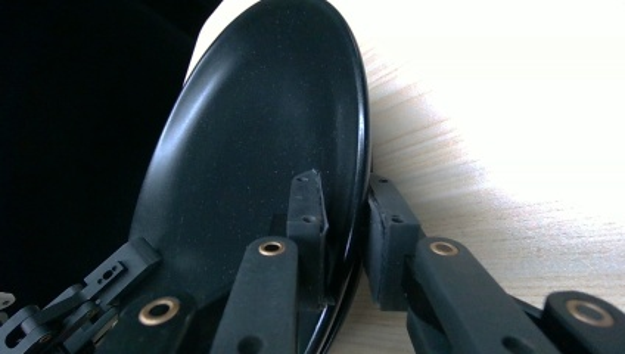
Distance of the plate at (251, 133) from the lens, in cm?
Answer: Roughly 20.1 centimeters.
Compare the depth of point (190, 93) and point (288, 86); which is closer to the camera?
Answer: Point (288, 86) is closest.
What's the spatial distance between point (154, 247) and the plate at (251, 133), in cm?
Answer: My estimate is 10.8 centimeters.
When you look at this picture and think about how far things are from the camera, which would you say is nearer, point (355, 250) or point (525, 167)?
Answer: Point (355, 250), it seems.
Give me the depth of point (154, 247). Give it in cm.
Answer: Approximately 22.3 centimeters.
Is the separation between point (161, 155) and the camera under 40 centimeters? True or false?
Answer: True.
From the camera, how far is point (350, 208), in cm?
Answer: About 8.8 centimeters from the camera.
